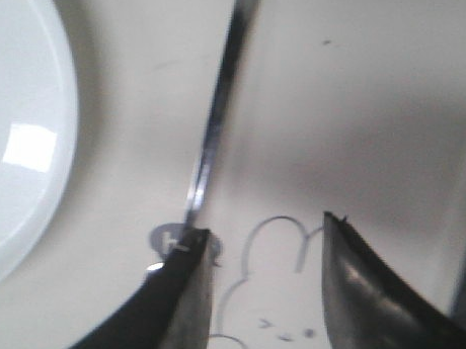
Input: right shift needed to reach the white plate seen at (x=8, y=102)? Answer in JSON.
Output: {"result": false}
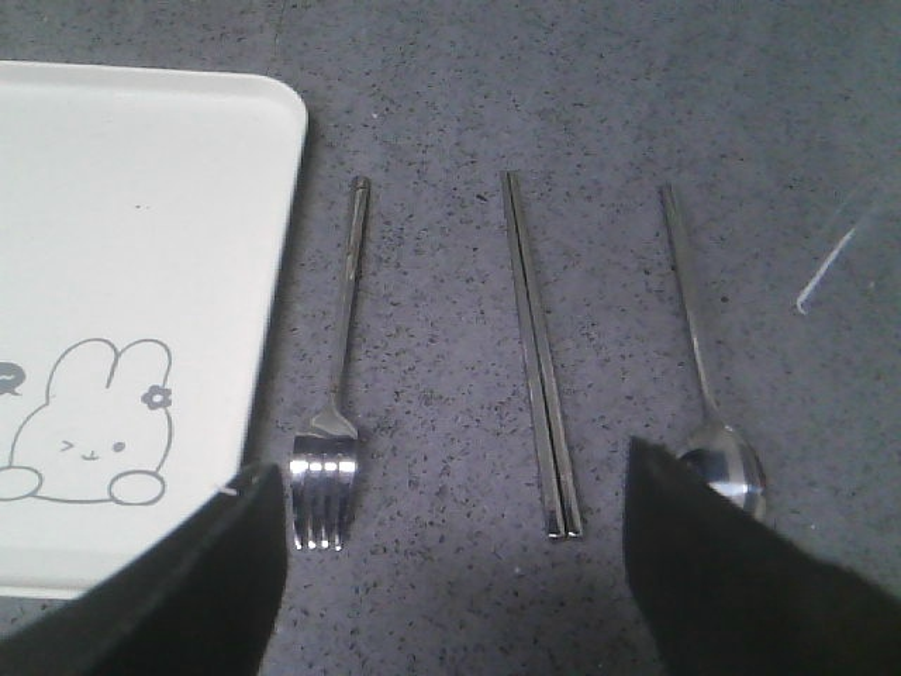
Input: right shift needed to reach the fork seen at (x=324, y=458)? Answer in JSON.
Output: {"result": false}
